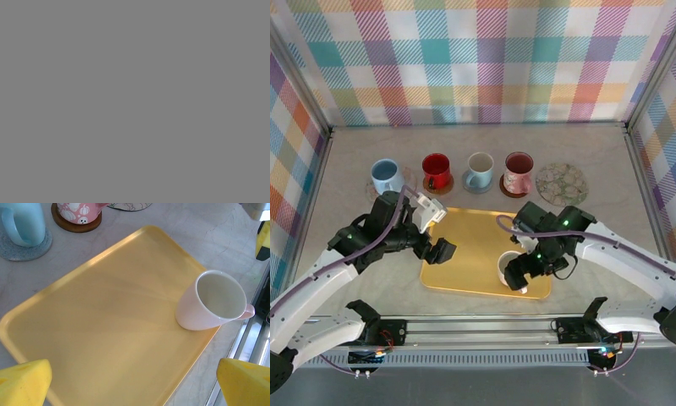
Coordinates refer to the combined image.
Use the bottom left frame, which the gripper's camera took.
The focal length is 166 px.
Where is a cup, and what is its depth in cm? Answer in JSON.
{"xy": [215, 302], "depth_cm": 28.3}
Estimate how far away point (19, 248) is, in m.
0.310
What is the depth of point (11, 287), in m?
0.285
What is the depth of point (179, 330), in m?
0.314
